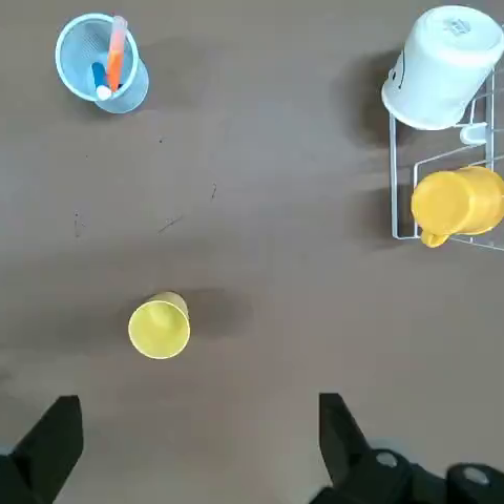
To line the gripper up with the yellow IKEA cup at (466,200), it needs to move 0.244 metres to the right.
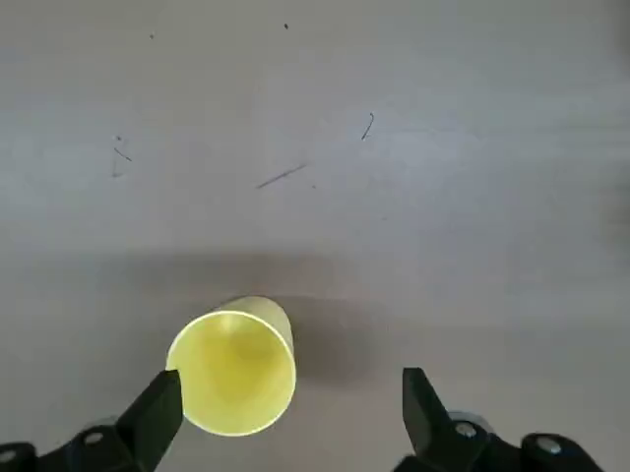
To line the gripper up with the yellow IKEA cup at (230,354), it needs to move 0.057 metres to the left.
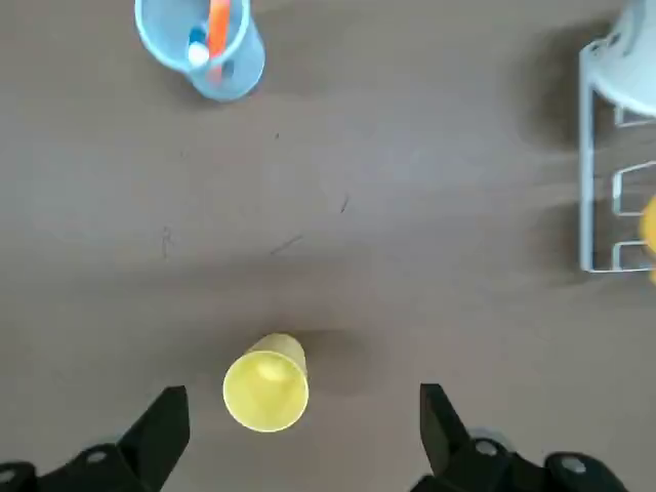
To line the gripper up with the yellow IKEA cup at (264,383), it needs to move 0.059 metres to the left.
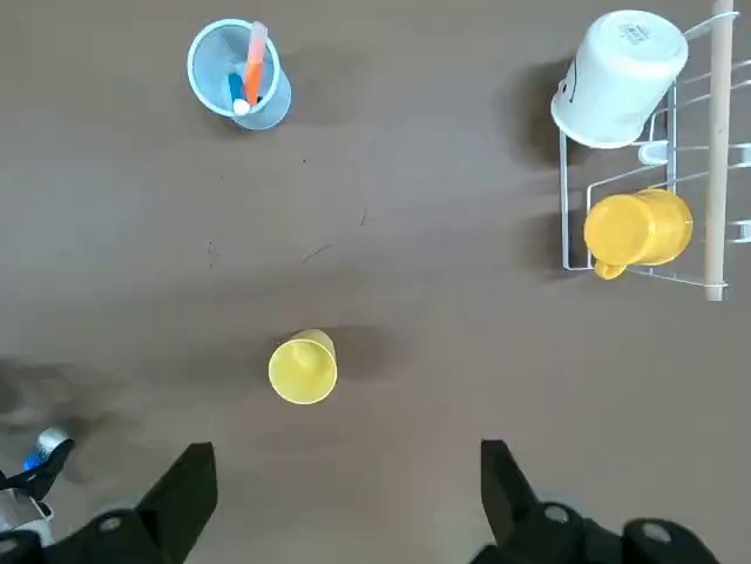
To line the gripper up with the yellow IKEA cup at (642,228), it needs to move 0.242 metres to the right.
